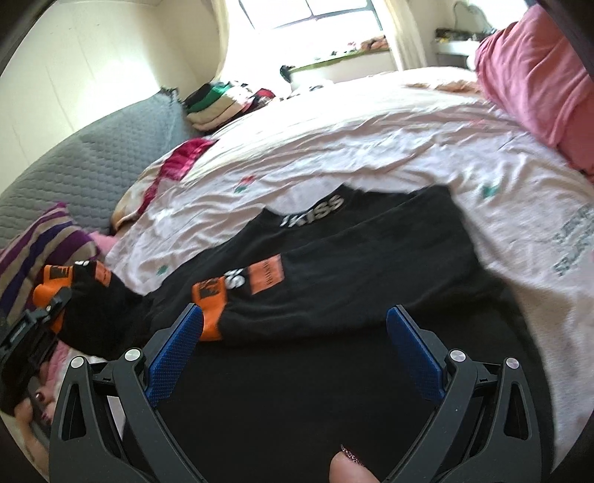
What is the depth value of the spot at pixel x=269, y=263? Answer in a sentence.
The spot at pixel x=269, y=263 has a depth from the camera of 0.288 m.
What is the depth value of the spot at pixel x=315, y=185? Answer in a sentence.
The spot at pixel x=315, y=185 has a depth from the camera of 0.401 m.
What is the depth value of the spot at pixel x=206, y=155? Answer in a sentence.
The spot at pixel x=206, y=155 has a depth from the camera of 0.994 m.
What is the depth value of the spot at pixel x=302, y=243? Answer in a sentence.
The spot at pixel x=302, y=243 has a depth from the camera of 0.299 m.
What is the depth value of the spot at pixel x=334, y=319? Answer in a sentence.
The spot at pixel x=334, y=319 has a depth from the camera of 0.196 m.
What is the depth value of the spot at pixel x=455, y=218? Answer in a sentence.
The spot at pixel x=455, y=218 has a depth from the camera of 0.210 m.
Give me the depth of the spot at pixel x=156, y=186. Answer in a sentence.
The spot at pixel x=156, y=186 is at a depth of 0.790 m.
Estimate the true distance between the spot at pixel x=455, y=218 and the spot at pixel x=315, y=185. Answer in a sentence.
Between the spot at pixel x=455, y=218 and the spot at pixel x=315, y=185, the distance is 0.252 m.
